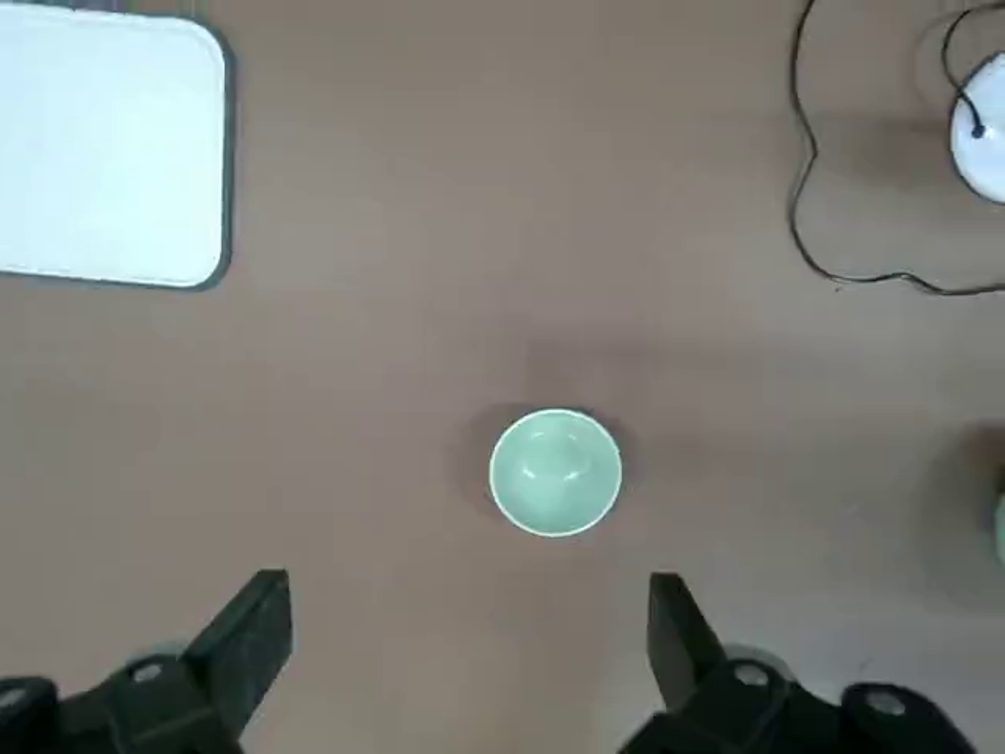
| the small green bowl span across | 12 cm. |
